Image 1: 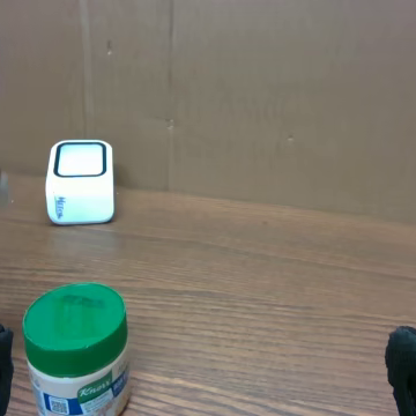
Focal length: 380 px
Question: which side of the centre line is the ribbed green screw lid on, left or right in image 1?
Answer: left

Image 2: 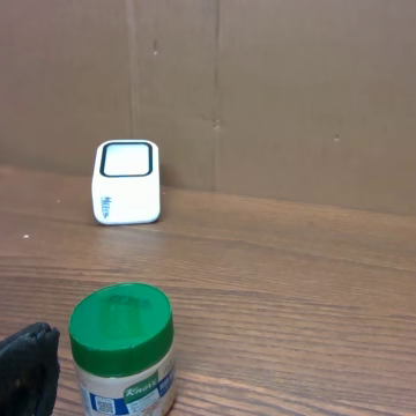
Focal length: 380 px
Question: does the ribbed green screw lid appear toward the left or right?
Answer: left

